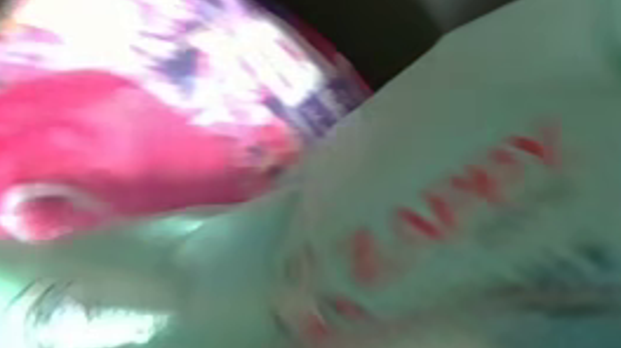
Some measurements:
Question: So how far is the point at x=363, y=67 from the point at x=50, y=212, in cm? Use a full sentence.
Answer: The vector from the point at x=363, y=67 to the point at x=50, y=212 has a length of 7.6cm.

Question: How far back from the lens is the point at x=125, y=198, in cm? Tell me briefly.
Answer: The camera is separated from the point at x=125, y=198 by 14.6cm.

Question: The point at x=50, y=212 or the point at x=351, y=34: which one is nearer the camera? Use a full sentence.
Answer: The point at x=50, y=212 and the point at x=351, y=34 differ in depth, and the closer of them is the point at x=50, y=212.

